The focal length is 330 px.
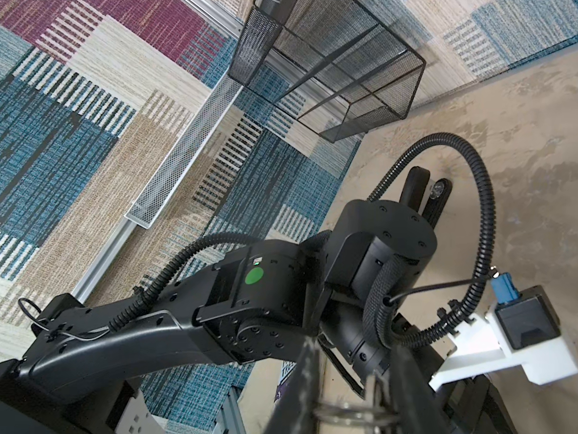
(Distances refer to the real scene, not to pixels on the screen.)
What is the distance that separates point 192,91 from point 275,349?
753mm

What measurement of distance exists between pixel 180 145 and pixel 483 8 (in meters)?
0.678

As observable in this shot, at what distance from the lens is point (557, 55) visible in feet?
1.276

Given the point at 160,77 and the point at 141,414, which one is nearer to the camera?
the point at 141,414

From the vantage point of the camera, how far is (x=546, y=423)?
9.84 inches

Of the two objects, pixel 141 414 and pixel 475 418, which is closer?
pixel 475 418

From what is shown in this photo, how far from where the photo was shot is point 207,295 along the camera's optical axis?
11.01 inches

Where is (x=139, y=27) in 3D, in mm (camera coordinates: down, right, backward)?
(-420, -342, -830)

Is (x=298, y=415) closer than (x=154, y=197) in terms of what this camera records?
Yes

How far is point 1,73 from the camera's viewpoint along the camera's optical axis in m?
0.769

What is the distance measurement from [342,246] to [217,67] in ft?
2.573

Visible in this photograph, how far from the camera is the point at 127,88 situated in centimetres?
82.9

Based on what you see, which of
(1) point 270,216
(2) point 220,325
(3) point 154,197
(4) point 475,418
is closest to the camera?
(4) point 475,418

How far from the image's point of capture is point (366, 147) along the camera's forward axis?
86.0 centimetres

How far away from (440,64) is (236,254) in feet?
1.757

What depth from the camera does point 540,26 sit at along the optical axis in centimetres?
40.5

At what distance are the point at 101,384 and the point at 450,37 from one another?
2.085 feet

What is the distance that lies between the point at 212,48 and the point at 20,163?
0.460 metres

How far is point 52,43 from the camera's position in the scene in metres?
0.787

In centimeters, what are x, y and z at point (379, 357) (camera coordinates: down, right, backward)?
(9.5, 6.7, -24.2)

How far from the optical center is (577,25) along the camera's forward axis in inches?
14.68

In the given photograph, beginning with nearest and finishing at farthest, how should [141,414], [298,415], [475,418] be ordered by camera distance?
1. [298,415]
2. [475,418]
3. [141,414]

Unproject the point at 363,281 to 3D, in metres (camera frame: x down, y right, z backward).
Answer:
(0.043, 0.055, -0.237)
